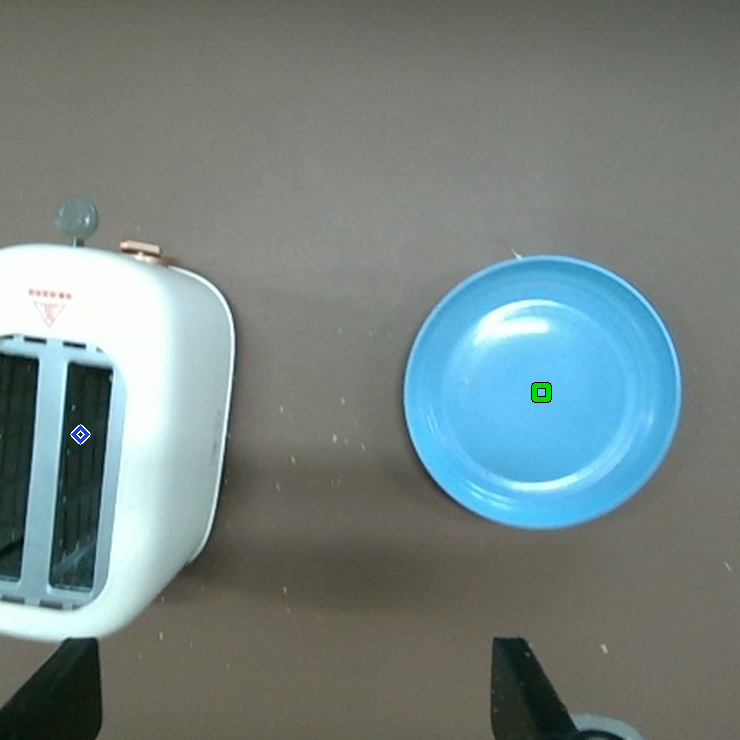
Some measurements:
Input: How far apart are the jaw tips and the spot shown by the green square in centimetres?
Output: 37.7 centimeters
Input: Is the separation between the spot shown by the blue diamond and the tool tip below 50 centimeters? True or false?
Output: True
